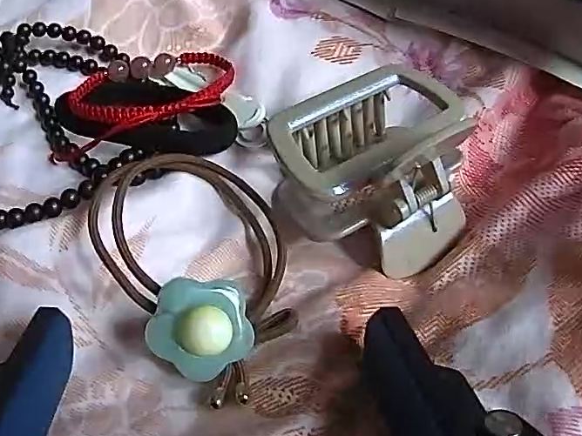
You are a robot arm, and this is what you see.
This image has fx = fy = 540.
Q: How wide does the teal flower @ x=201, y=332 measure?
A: I'd estimate 2.4 cm.
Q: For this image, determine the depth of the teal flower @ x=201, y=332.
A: Its depth is about 11.2 cm.
